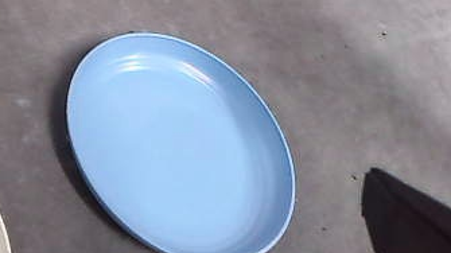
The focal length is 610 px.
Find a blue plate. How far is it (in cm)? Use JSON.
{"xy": [179, 147], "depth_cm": 48.6}
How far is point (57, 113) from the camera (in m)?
0.460
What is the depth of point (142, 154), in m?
0.464
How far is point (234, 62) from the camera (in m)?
0.601
